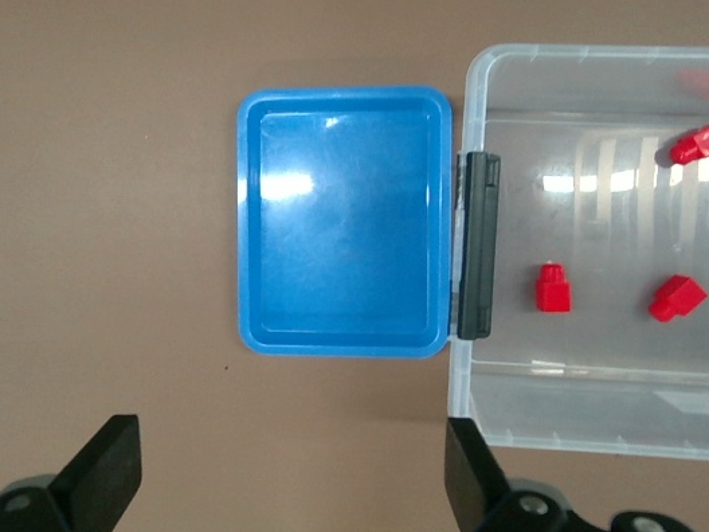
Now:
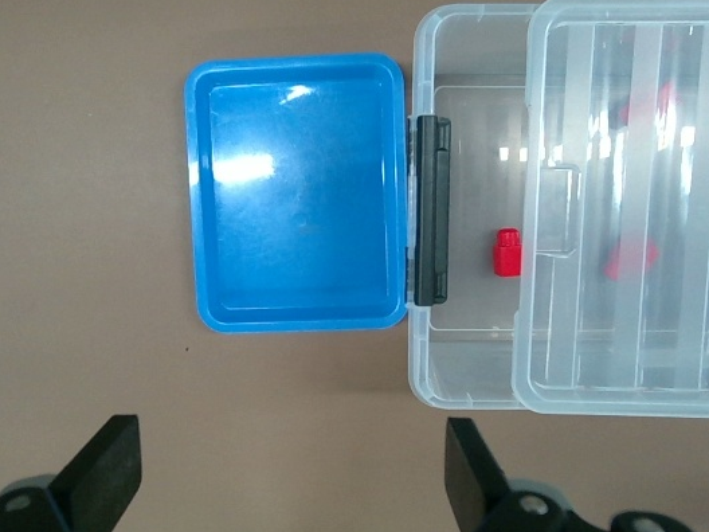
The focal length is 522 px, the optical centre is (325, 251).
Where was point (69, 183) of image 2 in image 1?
[123, 201]
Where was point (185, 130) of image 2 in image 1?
[236, 155]
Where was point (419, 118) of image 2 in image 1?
[469, 154]
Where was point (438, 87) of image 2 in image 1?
[487, 122]
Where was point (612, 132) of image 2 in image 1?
[665, 171]
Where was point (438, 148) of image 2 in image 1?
[487, 184]
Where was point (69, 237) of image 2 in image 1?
[120, 253]
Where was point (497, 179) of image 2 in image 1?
[543, 214]
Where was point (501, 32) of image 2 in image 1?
[553, 72]
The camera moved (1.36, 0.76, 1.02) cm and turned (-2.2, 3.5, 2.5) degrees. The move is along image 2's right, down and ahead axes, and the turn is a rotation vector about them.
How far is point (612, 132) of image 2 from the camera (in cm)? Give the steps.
Same point in image 1: (665, 171)
Lens distortion: small
With the camera's turn undone = (665, 171) rotated by (2.2, -3.5, -2.5) degrees = (619, 140)
Shift in y = 140 − 132 = 8 px, too small to triangulate
Depth ≈ 45.4 cm
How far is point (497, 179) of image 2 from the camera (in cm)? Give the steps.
Same point in image 1: (543, 214)
Lens distortion: small
With the camera's turn undone = (543, 214) rotated by (2.2, -3.5, -2.5) degrees = (505, 186)
Shift in x = 505 − 497 = 8 px, too small to triangulate
Depth ≈ 65.0 cm
